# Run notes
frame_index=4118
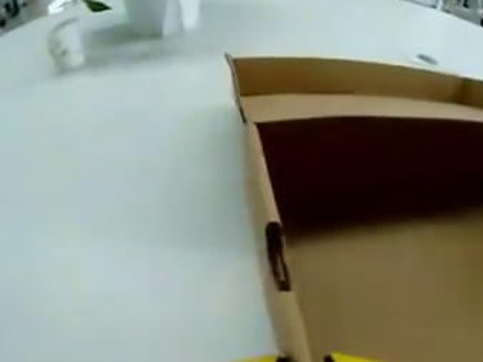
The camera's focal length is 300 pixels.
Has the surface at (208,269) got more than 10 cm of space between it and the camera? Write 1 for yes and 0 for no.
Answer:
1
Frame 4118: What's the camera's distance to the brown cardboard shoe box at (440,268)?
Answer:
approximately 17.8 cm
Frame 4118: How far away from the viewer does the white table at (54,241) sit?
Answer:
approximately 22.1 cm
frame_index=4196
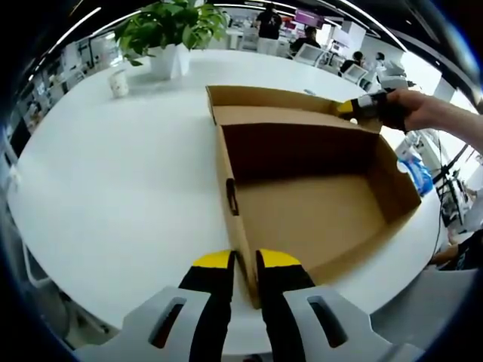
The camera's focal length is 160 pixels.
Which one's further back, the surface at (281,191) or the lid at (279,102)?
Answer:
the lid at (279,102)
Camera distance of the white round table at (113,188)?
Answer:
approximately 18.2 cm
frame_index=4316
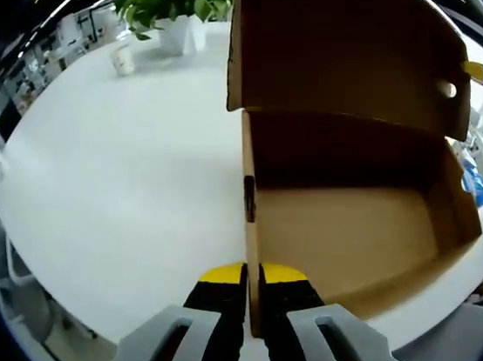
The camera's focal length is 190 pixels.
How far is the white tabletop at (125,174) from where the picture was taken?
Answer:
approximately 21.2 cm
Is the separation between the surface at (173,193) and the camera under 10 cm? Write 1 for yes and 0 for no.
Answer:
0
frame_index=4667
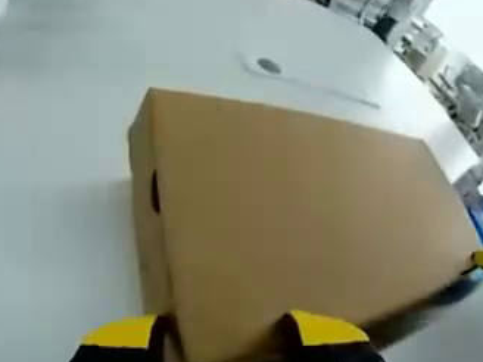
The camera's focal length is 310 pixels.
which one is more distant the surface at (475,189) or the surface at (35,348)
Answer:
the surface at (475,189)
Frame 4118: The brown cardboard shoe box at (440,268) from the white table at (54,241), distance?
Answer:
approximately 31.0 cm
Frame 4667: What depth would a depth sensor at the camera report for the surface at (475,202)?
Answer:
approximately 39.8 cm
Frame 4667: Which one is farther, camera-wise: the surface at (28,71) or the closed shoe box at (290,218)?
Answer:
the surface at (28,71)
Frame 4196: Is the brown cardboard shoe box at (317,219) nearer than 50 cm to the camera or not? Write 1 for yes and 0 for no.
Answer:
1
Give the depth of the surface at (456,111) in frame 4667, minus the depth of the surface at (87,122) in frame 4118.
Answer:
271.8 cm
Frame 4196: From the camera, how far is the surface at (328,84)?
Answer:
approximately 59.3 cm
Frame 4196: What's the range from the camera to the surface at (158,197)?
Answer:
approximately 18.9 cm
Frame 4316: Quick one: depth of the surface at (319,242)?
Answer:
approximately 16.0 cm
